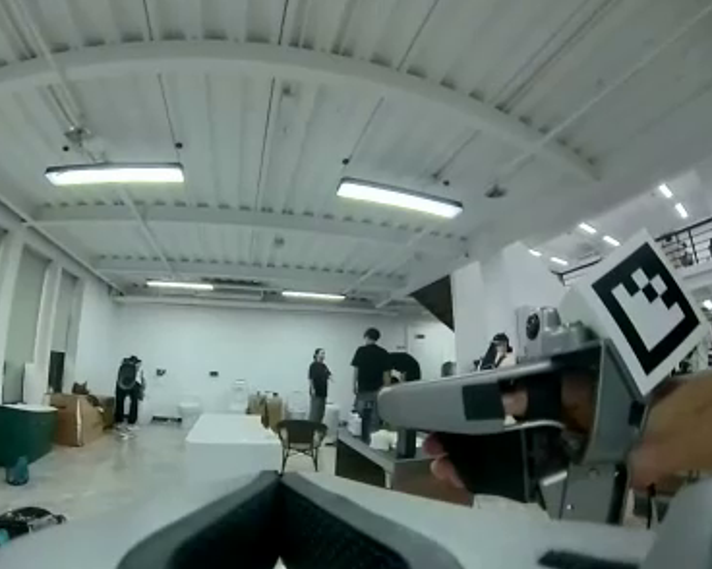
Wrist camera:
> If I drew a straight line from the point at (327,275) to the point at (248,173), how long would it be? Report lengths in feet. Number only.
8.8
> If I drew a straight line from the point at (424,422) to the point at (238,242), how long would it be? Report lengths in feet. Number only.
13.2
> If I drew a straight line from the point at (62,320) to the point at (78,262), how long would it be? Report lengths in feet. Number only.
3.2
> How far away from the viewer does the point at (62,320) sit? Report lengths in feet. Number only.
9.8
